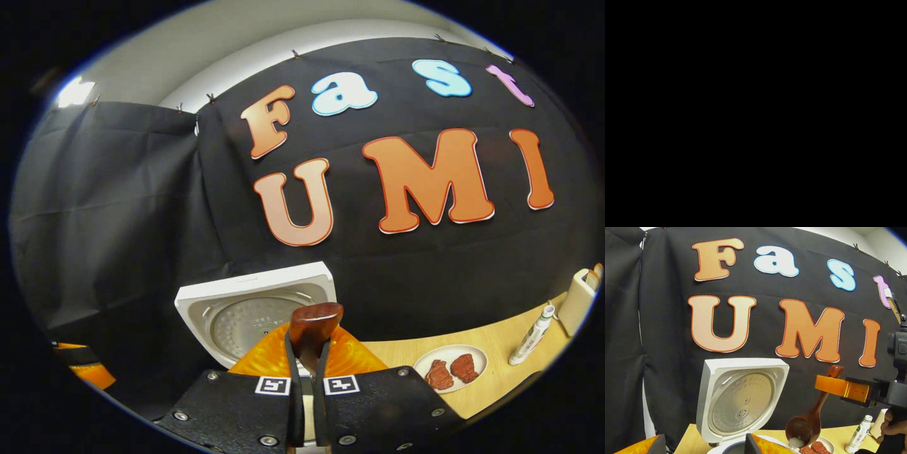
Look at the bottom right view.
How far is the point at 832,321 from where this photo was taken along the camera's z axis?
2.583 feet

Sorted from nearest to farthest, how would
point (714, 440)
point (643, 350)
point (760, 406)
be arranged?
point (714, 440) < point (760, 406) < point (643, 350)

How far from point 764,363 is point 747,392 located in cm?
8.1

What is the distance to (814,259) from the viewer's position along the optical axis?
0.801m

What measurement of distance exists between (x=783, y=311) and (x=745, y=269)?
0.286 meters

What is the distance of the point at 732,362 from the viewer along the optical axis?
0.311 m

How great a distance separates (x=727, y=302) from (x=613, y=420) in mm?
799

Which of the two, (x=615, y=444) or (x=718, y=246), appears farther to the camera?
(x=718, y=246)

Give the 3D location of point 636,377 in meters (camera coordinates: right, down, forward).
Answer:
(-0.554, 0.185, 0.628)

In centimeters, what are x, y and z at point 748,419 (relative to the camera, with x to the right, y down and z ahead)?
(-0.8, 22.7, 39.1)

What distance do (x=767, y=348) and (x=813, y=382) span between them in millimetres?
293

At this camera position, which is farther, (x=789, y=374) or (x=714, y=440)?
(x=789, y=374)

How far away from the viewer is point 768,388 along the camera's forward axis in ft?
1.273

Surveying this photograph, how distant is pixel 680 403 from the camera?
747 millimetres

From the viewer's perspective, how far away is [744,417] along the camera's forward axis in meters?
0.378

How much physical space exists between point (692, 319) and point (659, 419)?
64.3 cm

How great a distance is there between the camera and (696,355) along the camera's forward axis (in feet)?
2.437

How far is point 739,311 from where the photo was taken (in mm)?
756

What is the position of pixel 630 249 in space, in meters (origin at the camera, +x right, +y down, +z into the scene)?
(-0.583, -0.610, 0.600)

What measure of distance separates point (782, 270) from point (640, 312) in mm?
743

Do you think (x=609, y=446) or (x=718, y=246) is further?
(x=718, y=246)

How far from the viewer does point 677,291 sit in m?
0.748

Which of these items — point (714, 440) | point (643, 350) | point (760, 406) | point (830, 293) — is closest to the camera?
point (714, 440)
